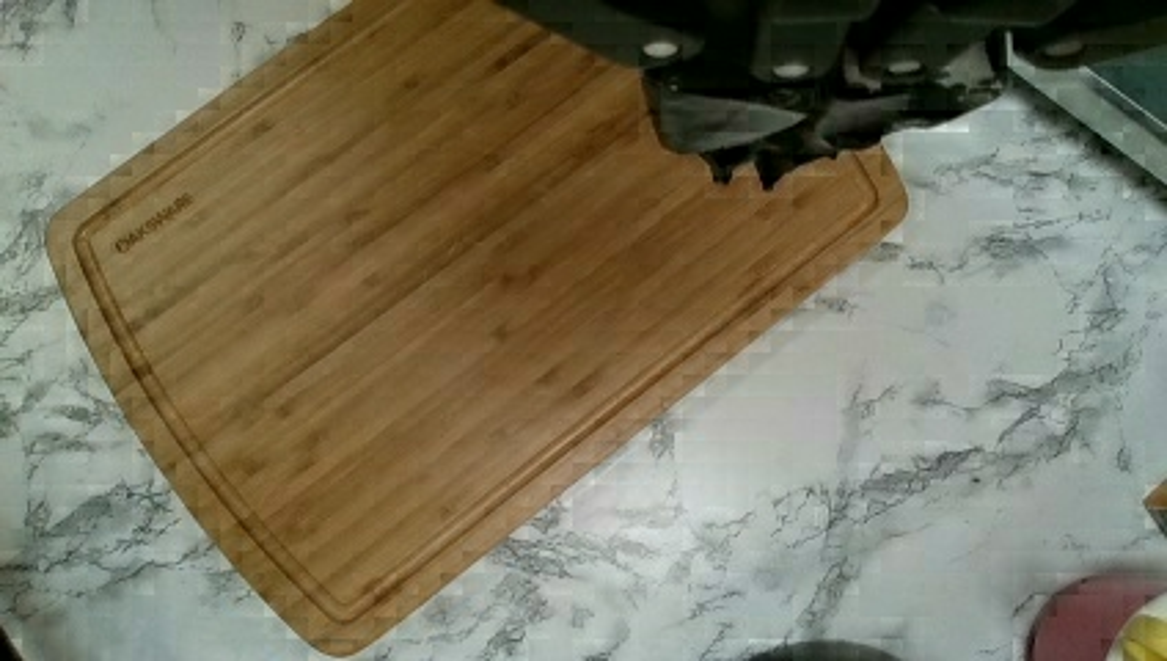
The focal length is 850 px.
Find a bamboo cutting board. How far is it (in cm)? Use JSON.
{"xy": [414, 318], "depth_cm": 46.0}
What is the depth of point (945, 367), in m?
0.470
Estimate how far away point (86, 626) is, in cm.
44.0
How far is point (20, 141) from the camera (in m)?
0.492
